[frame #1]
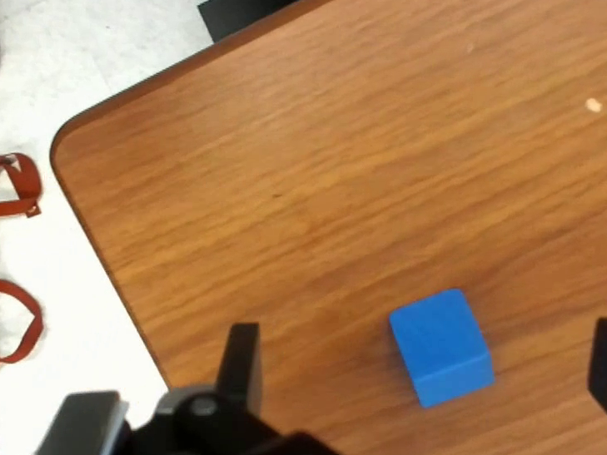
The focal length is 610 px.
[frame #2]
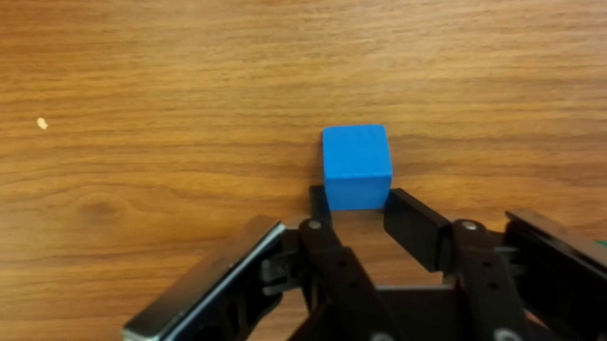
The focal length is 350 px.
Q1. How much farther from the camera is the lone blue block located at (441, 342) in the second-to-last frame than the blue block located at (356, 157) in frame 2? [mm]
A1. 62

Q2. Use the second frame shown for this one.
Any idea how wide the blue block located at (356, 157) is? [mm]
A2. 30

